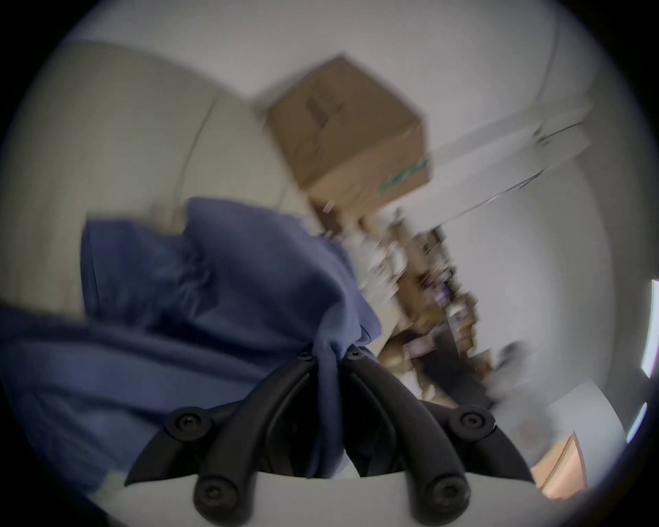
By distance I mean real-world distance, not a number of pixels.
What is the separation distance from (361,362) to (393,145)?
2.187 feet

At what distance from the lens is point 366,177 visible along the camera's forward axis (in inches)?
27.35

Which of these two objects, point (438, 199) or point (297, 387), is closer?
point (297, 387)

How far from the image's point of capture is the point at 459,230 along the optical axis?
2.315 metres

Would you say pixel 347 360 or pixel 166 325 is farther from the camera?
pixel 166 325

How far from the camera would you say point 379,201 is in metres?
0.968

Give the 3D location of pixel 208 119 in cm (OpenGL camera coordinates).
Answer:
(-31.0, 36.8, -34.3)

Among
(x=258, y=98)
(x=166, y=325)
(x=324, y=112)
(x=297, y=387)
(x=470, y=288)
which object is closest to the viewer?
(x=297, y=387)

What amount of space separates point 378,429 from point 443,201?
282.2cm

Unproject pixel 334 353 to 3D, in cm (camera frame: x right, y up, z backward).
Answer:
(0.2, -4.6, -9.5)

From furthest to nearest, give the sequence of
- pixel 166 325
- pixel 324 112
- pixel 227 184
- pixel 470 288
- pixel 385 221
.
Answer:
pixel 470 288 → pixel 385 221 → pixel 324 112 → pixel 227 184 → pixel 166 325

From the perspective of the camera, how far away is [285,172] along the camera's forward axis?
57.3cm

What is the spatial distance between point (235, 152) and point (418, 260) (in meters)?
1.509

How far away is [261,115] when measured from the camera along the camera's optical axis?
2.068 feet

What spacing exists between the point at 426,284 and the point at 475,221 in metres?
1.624

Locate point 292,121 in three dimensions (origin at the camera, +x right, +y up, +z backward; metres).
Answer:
(-0.146, 0.557, -0.622)

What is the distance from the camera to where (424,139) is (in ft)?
1.774

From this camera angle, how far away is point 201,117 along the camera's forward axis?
0.323 metres

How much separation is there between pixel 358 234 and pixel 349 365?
667 millimetres

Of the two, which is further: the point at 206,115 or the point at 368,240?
the point at 368,240

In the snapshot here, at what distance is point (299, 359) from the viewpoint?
0.088 m

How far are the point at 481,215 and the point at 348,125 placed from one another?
264.6 centimetres

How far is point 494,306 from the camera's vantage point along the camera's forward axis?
208.3 cm
